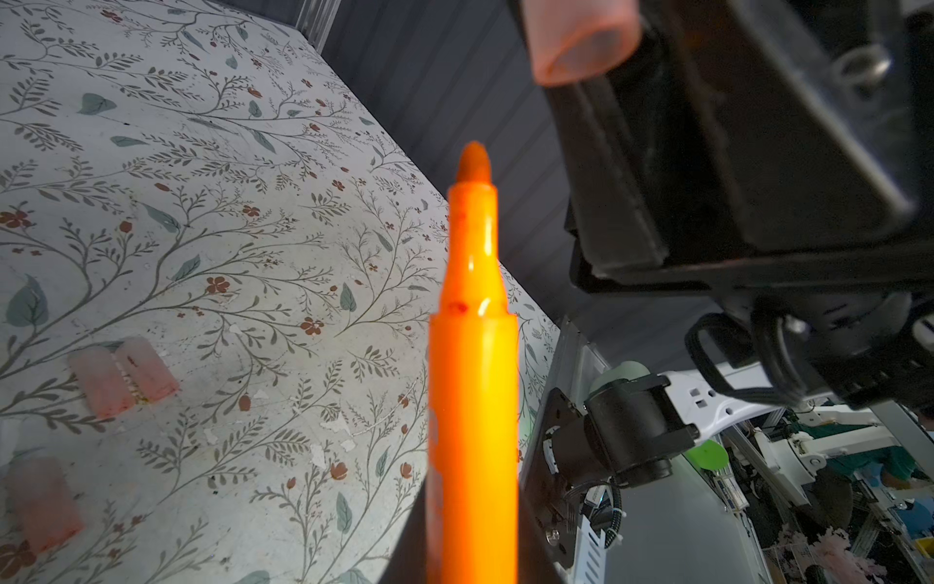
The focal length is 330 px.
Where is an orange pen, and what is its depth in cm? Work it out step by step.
Pixel: (472, 509)
Opposite edges: (429, 362), (517, 363)
Span in pixels = sqrt((517 - 429)**2 + (363 - 362)**2) = 88 px
Physical span ~ 1.4 cm
Depth = focal length * physical span / span in pixels = 330 * 1.4 / 88 = 5.2 cm
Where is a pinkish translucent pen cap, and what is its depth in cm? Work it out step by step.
Pixel: (141, 361)
Opposite edges: (125, 340), (165, 396)
Span in pixels = sqrt((165 - 125)**2 + (396 - 340)**2) = 69 px
Physical span ~ 4.0 cm
Depth = focal length * physical span / span in pixels = 330 * 4.0 / 69 = 19.1 cm
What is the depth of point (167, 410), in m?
0.200
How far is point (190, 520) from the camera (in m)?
0.181
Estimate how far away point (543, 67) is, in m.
0.052
